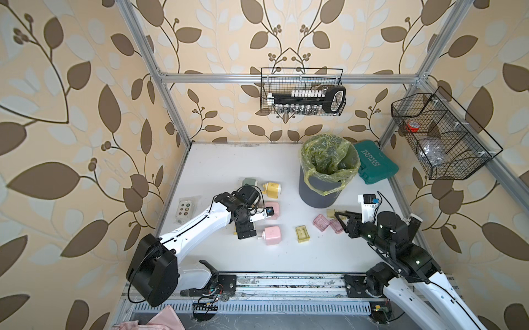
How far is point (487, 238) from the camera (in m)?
0.656
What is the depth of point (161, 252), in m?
0.452
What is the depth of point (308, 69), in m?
0.912
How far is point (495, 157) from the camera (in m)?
0.605
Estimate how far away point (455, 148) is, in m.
0.723
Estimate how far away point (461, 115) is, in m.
0.741
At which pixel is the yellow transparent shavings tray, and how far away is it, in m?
(303, 236), 0.875 m
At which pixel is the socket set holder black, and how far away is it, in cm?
(330, 100), 84.8 cm
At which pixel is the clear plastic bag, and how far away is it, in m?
(433, 150), 0.737 m
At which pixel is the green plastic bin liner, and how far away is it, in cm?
(328, 161), 90.5 cm
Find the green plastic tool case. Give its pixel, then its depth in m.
(376, 165), 1.056 m
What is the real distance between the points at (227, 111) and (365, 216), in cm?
82.9
